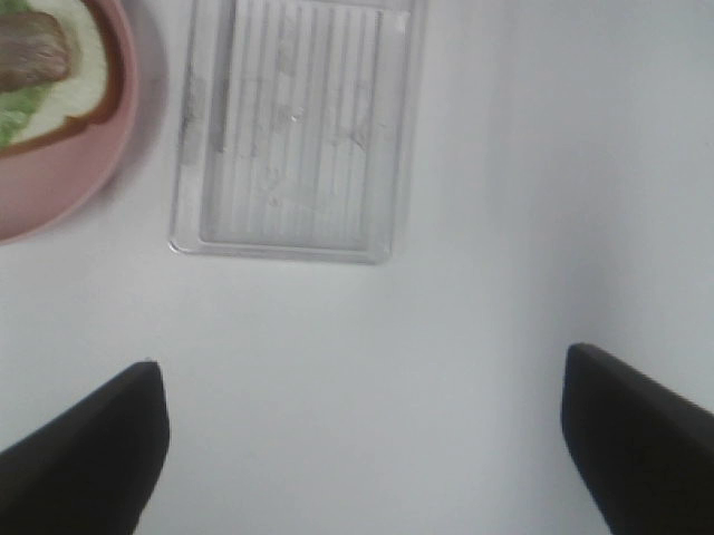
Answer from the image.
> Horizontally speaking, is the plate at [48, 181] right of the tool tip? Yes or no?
No.
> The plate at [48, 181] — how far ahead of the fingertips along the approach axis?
Roughly 0.254 metres.
